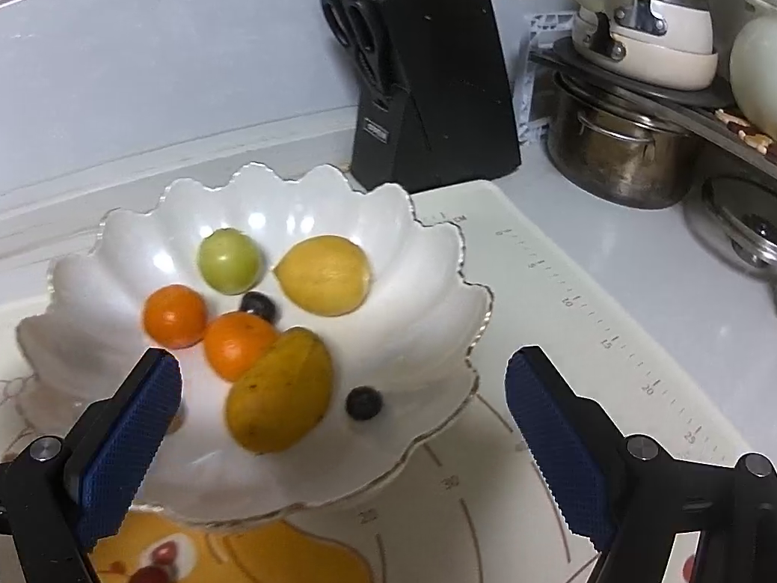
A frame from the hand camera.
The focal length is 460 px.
**Along the viewing direction, how far away is the green fruit near (229, 257)?
(1) 323 mm
(2) 638 mm**
1

**The lemon near (325, 278) — how wide is it in reality?
(1) 58 mm
(2) 31 mm**
1

**Checking: how far is the black knife block near (441, 122) from the lemon near (325, 278)?
(1) 349 mm
(2) 197 mm**
2

